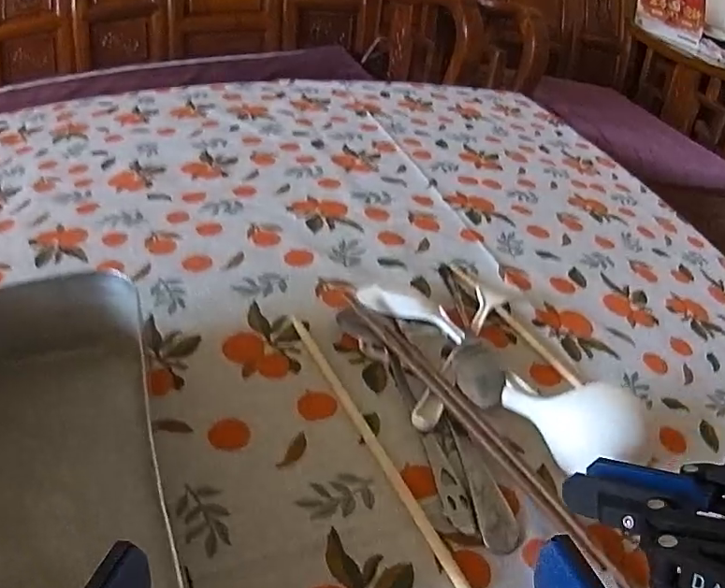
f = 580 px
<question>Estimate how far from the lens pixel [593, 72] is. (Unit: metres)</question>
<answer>1.514 metres.</answer>
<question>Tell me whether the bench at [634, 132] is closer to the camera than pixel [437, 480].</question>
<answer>No.</answer>
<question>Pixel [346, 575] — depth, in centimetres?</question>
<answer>22.0 centimetres.</answer>
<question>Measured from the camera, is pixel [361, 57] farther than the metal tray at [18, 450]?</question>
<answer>Yes.</answer>
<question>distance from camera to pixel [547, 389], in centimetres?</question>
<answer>32.6 centimetres.</answer>
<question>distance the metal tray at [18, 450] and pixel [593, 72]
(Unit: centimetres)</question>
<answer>169.8 centimetres.</answer>
